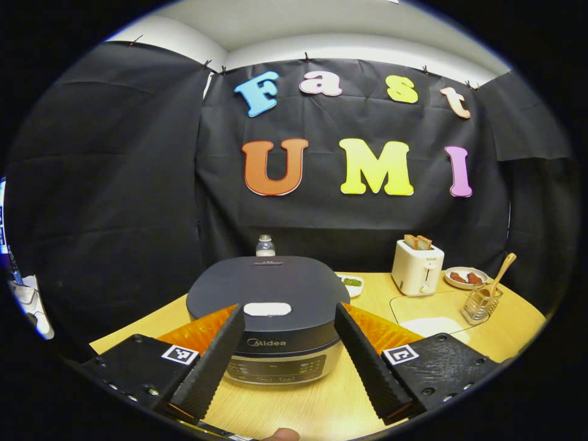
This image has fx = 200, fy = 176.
**Tell me how far into the scene the spot at pixel [267, 141] sits, measured from the camera. Answer in a sentence.**
The camera is 88.7 centimeters from the spot at pixel [267, 141].

**10 centimeters: is the pale button at [267, 309] farther than that from the camera?**
yes

**Is the spot at pixel [253, 163] in front of the white toaster at [416, 272], as seen from the camera?**
no

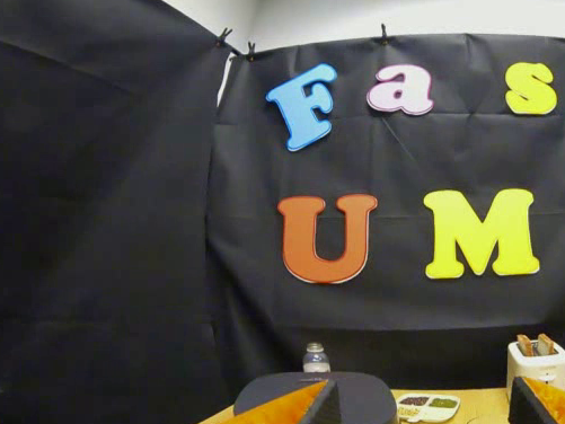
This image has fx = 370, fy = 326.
**Tell me how far into the scene the spot at pixel [237, 150] sits, measured from the camera. Answer in a sentence.**
The camera is 131.0 centimeters from the spot at pixel [237, 150].

**70 centimeters: is the spot at pixel [235, 339] farther than that from the camera?**
yes

**Is the spot at pixel [354, 290] in front of the spot at pixel [319, 84], as seen from the camera?**
yes

